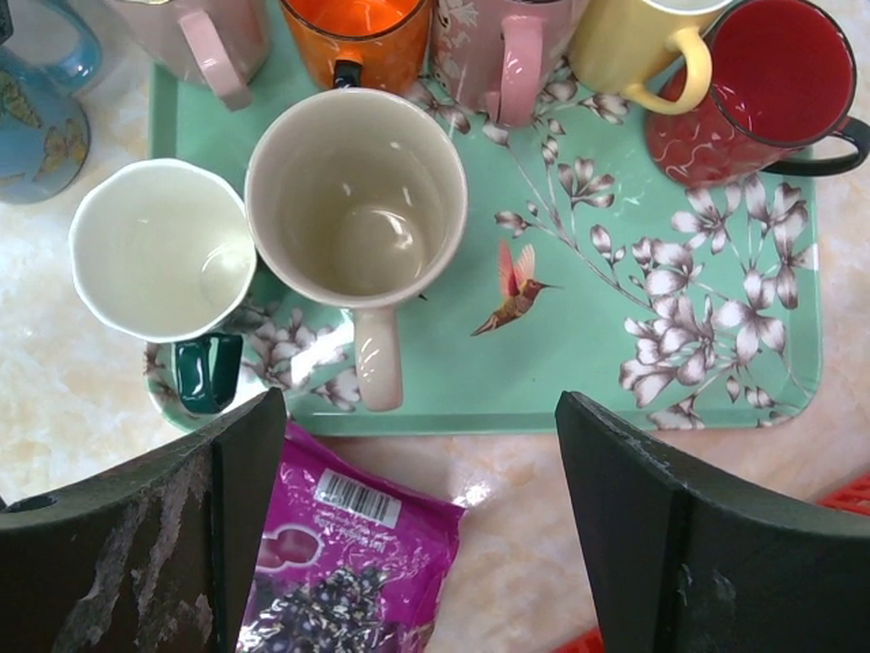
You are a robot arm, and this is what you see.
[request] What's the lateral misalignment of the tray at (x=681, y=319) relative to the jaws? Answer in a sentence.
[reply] Centering the tool tip on the tray at (x=681, y=319) calls for a sideways translation of 17.6 cm right.
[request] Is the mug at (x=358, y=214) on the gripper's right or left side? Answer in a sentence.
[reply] Relative to my fingers, the mug at (x=358, y=214) is on my left.
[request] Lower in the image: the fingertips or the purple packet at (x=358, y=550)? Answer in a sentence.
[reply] In the image, the purple packet at (x=358, y=550) appears lower than the fingertips.
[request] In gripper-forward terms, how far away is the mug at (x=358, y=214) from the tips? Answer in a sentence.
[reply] Measured along the approach axis, the fingertips are short of the mug at (x=358, y=214) by 19.6 cm.
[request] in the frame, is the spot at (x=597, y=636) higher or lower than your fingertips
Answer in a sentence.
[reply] The spot at (x=597, y=636) is lower in the frame.
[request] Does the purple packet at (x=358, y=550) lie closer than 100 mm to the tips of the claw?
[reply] No
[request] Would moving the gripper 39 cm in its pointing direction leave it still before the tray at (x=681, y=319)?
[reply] No
